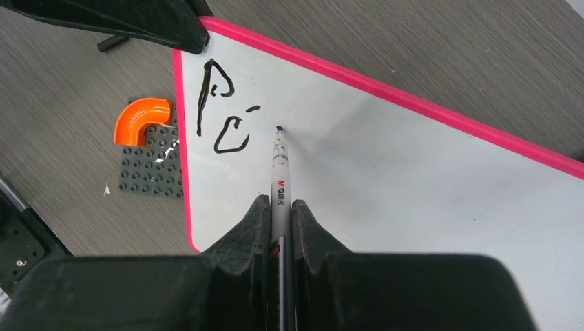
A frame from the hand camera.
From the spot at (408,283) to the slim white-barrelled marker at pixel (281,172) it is 123 mm.
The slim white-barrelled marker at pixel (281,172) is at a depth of 154 mm.
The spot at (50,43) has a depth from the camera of 410 mm.
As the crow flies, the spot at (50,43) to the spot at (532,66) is 640 mm.
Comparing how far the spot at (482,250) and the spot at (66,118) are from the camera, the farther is the spot at (66,118).
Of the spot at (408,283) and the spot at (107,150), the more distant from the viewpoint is the spot at (107,150).
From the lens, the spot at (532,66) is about 368 mm away.
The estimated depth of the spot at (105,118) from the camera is 407 mm.
